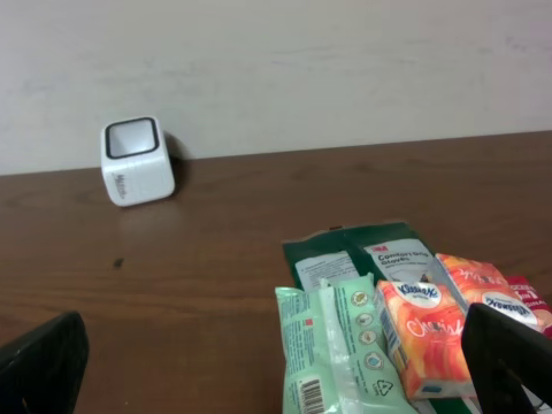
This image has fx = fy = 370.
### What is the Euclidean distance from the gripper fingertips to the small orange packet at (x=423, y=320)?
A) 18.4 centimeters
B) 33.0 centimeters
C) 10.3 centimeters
A)

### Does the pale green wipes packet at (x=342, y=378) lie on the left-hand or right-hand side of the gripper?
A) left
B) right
B)

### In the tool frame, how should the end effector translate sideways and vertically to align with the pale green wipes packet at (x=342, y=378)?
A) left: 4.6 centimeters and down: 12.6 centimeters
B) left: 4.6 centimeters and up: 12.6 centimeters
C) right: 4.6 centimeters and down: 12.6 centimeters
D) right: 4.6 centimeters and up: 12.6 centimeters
C)

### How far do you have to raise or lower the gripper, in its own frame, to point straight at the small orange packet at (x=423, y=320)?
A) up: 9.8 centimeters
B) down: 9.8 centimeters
B)

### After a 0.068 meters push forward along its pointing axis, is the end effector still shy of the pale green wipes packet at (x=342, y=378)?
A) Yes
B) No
A)

